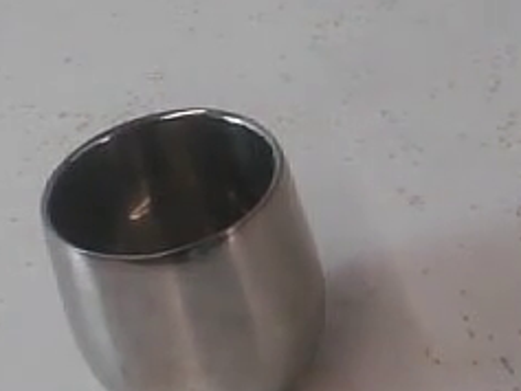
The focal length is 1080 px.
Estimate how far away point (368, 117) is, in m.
0.436
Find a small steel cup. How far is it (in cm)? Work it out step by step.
Pixel: (185, 260)
Edge pixels: (67, 310), (309, 230)
Size in pixels = sqrt((309 - 67)^2 + (310 - 230)^2) = 255 px
Physical size: about 6.9 cm
Distance = focal length * physical size / size in pixels = 1080 * 6.9 / 255 = 29.2 cm
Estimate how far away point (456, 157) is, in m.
0.407
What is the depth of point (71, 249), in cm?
27.1
